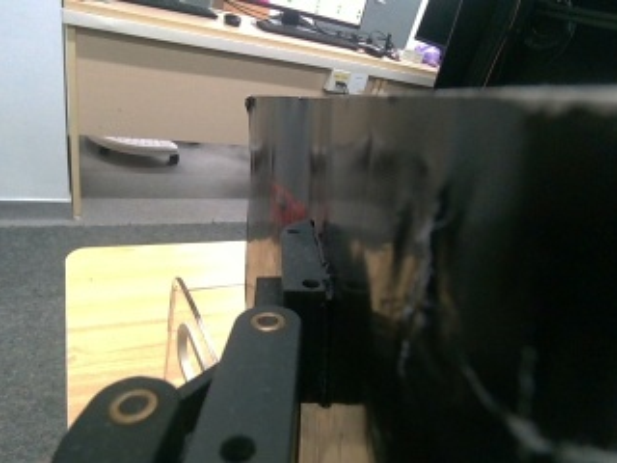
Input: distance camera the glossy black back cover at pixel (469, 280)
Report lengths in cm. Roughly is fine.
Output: It's 5 centimeters away.
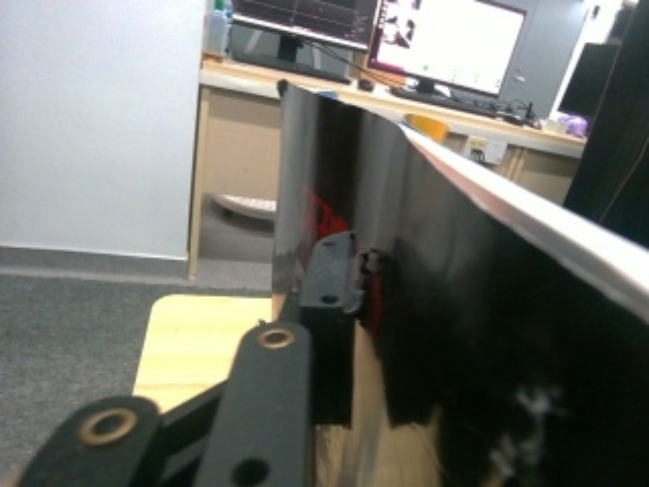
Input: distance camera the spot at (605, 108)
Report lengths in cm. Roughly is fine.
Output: It's 143 centimeters away.
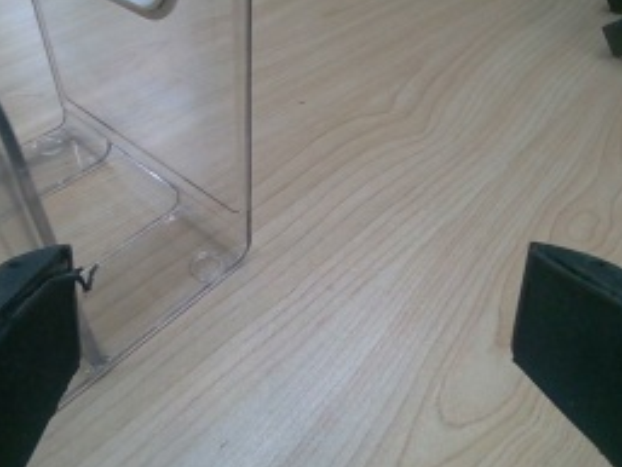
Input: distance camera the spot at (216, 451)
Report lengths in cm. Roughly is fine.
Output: It's 17 centimeters away.
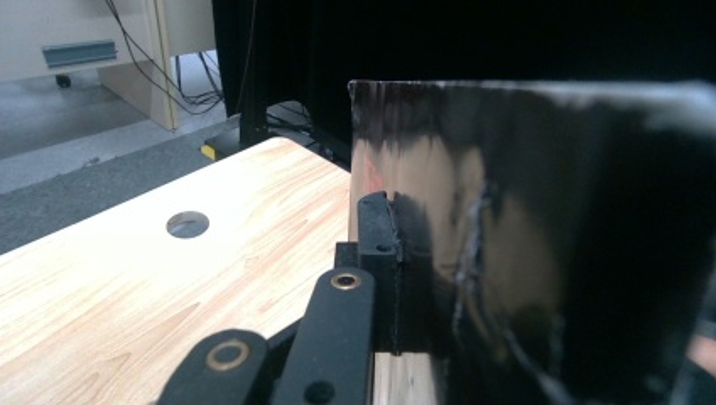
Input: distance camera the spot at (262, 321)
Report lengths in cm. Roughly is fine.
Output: It's 37 centimeters away.
